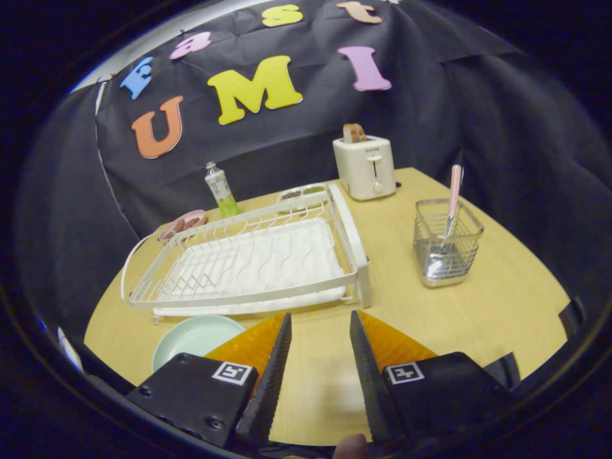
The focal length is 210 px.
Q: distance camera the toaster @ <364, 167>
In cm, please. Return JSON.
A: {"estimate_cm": 44.5}
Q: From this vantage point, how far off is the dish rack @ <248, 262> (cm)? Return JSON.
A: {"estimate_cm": 36.5}
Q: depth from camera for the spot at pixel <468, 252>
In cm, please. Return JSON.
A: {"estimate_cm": 18.0}
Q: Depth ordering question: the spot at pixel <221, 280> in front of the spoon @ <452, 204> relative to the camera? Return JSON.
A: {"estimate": false}
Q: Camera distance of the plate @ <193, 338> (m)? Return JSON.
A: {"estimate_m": 0.219}
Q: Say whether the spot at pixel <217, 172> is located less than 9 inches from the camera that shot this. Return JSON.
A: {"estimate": false}
